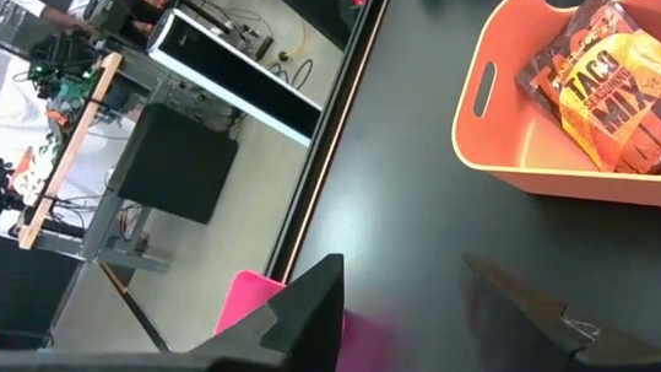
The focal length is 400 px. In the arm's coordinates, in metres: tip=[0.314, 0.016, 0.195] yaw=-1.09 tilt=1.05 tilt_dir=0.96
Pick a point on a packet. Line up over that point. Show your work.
Packet: at (606, 79)
Going straight down, the gripper lands at: (591, 357)
Offset right in the picture ≈ 0.064 m
Offset up in the picture ≈ 0.164 m
Picture right, in the arm's axes = (cos(yaw), sin(yaw)) = (cos(-1.09), sin(-1.09)) = (0.462, -0.887)
Picture up, in the arm's axes = (-sin(yaw), cos(yaw)) = (0.887, 0.462)
Move = offset right × picture right + offset up × picture up = 0.064 × (0.462, -0.887) + 0.164 × (0.887, 0.462) = (0.175, 0.019) m
Target = tip + move = (0.314, 0.016) + (0.175, 0.019) = (0.489, 0.035) m
Length of the move = √(0.175² + 0.019²) = 0.176 m
Lined up before the move (within 0.02 m)? 0.176 ≥ 0.02, so no
